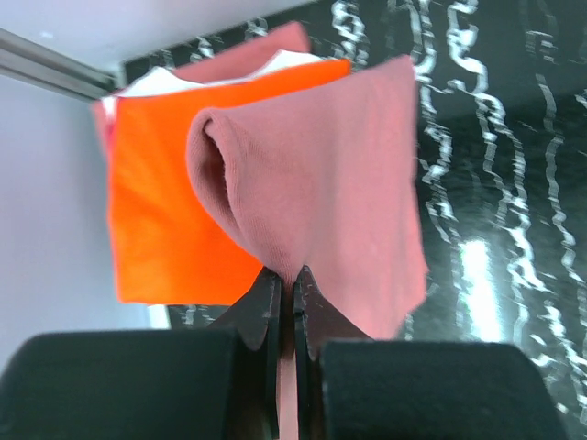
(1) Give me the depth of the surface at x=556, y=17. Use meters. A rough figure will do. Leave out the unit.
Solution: 0.32
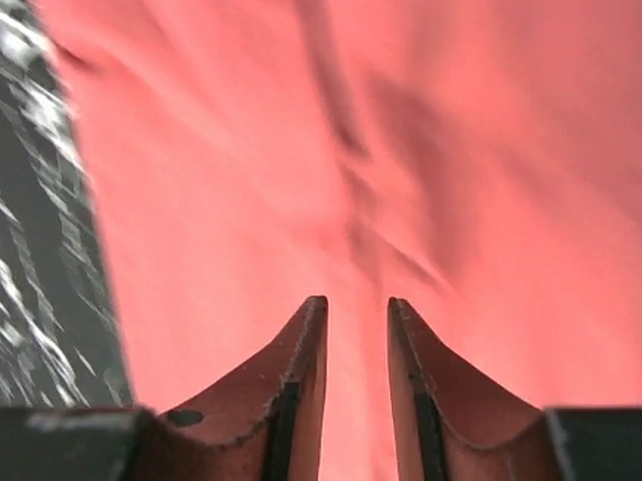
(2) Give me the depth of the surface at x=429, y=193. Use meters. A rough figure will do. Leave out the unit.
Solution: 0.19
